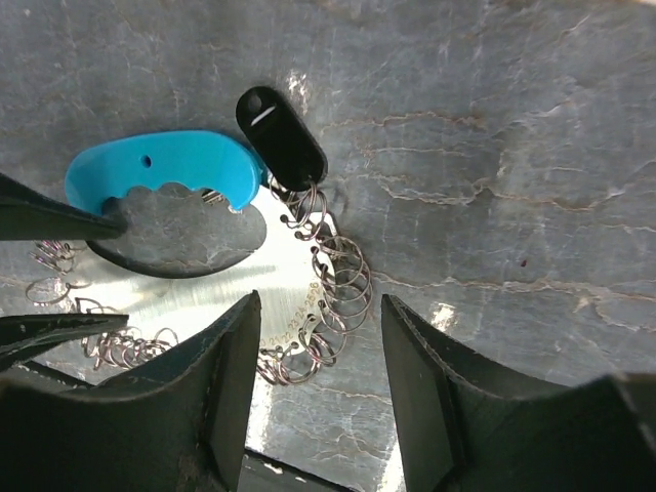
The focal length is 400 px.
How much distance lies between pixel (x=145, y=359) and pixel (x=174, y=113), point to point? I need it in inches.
About 5.9 inches
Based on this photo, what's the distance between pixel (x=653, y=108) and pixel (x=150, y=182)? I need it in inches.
About 8.2 inches
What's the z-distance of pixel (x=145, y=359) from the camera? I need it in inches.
About 9.6 inches
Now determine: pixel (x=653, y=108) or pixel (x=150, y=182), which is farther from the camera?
Pixel (x=150, y=182)
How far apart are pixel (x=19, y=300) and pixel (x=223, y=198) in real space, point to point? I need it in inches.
About 6.9 inches
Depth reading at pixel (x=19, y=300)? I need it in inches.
About 10.2 inches
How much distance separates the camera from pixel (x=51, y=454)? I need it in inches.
About 1.6 inches
